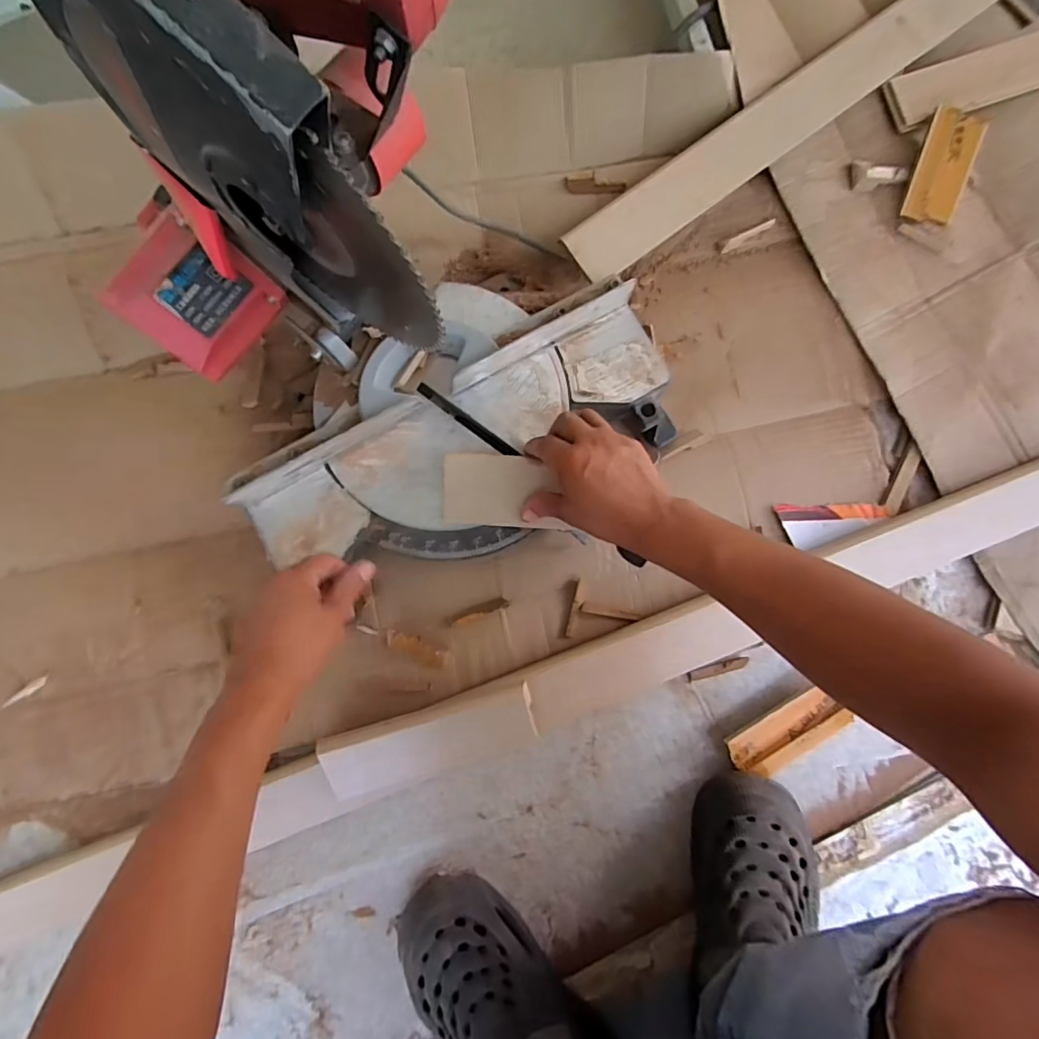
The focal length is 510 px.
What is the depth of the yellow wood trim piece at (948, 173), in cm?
59.9
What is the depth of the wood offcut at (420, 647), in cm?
55.9
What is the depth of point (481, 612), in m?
0.572
